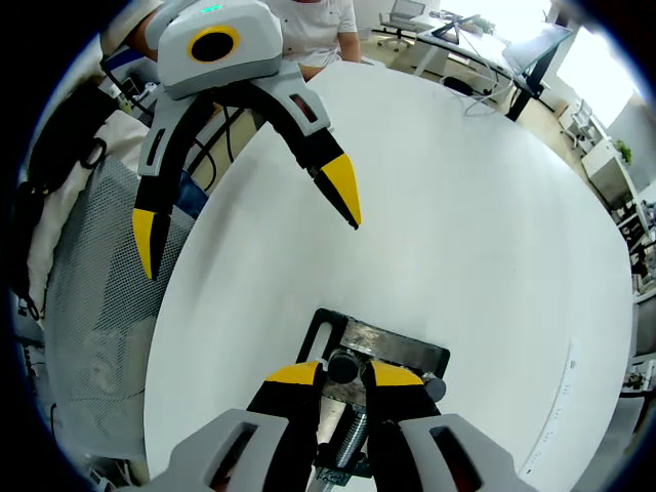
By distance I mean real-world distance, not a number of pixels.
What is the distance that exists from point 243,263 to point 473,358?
0.262m

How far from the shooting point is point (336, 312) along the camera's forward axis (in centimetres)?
19.5

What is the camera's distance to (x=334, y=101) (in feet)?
0.947

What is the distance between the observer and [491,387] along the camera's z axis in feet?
0.550

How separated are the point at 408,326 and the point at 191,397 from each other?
253 millimetres

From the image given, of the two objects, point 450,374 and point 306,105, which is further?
point 450,374

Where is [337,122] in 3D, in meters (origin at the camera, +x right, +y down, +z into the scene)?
(-0.002, -0.200, 0.271)

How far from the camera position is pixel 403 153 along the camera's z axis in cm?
25.2

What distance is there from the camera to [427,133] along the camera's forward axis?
26.7 cm

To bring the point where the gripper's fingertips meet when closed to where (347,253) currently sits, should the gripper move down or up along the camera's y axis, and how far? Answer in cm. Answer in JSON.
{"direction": "up", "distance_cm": 6.8}

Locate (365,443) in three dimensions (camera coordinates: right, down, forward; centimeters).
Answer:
(2.3, 15.7, 13.6)

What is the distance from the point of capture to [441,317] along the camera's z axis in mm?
194

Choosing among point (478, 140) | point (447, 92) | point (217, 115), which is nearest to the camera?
point (478, 140)

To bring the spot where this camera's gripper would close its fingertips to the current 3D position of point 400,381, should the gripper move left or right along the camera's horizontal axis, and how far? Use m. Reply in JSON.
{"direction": "right", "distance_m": 0.023}

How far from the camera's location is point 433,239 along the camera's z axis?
0.714 feet

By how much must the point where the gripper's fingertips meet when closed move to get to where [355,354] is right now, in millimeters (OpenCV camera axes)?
(7, 5, 17)

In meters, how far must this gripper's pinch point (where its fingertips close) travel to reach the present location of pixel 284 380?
0.053

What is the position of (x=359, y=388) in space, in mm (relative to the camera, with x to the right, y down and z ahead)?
(15, 93, 137)

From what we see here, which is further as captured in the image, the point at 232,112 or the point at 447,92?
the point at 232,112

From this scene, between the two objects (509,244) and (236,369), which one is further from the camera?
(509,244)

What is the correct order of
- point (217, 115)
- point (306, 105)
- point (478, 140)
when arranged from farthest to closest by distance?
point (217, 115), point (478, 140), point (306, 105)

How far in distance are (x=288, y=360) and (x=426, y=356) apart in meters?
0.122

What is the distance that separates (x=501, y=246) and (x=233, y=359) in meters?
0.331

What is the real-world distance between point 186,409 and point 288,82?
325mm

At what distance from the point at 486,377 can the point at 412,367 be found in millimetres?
123

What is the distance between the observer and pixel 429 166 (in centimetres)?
24.7

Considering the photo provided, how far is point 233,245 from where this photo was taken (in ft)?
0.713
